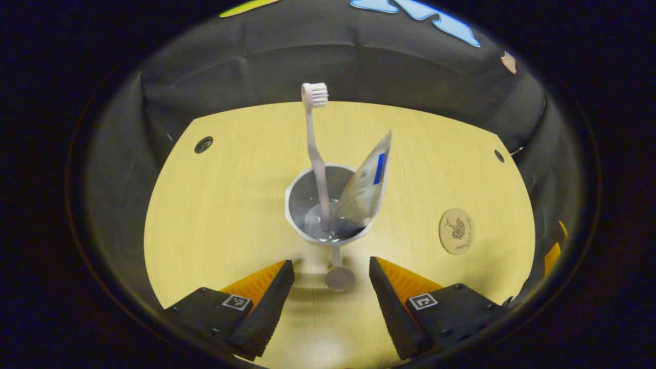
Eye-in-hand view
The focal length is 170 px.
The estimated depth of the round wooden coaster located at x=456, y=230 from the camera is 0.230 metres.
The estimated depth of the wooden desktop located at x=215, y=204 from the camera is 0.248 metres.
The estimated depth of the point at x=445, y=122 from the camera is 0.390 metres.
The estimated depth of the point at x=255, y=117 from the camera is 0.364 metres.
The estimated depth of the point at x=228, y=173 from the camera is 0.281 metres.
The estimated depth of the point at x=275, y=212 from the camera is 0.246 metres.
